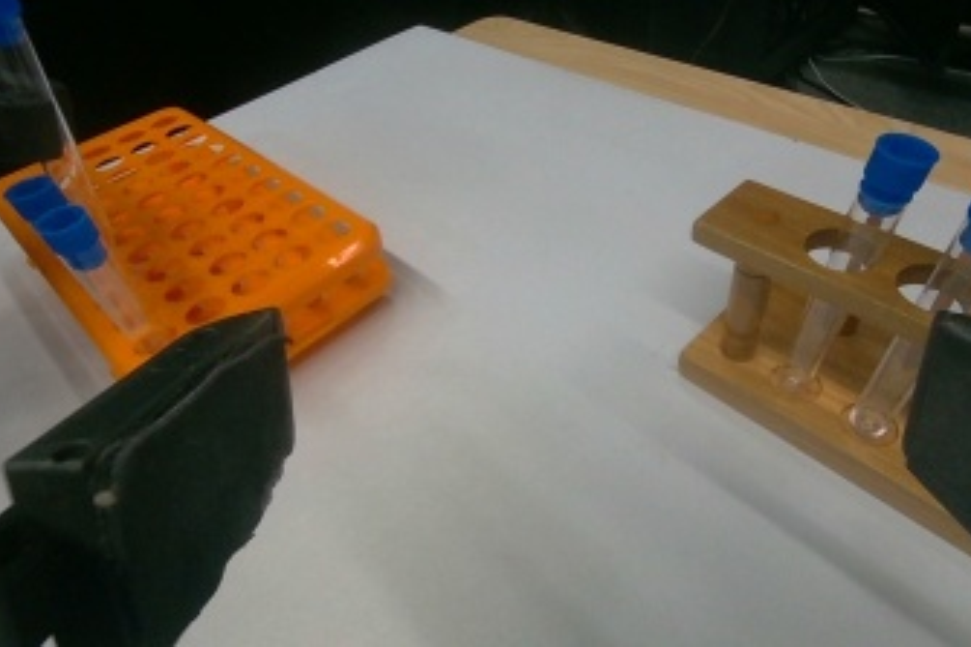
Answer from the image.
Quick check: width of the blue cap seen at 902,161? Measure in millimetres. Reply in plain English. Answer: Maybe 14 millimeters.
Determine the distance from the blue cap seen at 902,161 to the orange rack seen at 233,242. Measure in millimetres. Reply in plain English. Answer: Close to 282 millimeters.
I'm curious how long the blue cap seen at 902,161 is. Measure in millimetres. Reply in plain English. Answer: Around 22 millimeters, longest side.
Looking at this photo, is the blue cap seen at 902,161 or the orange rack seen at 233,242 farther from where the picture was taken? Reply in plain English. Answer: The orange rack is further away.
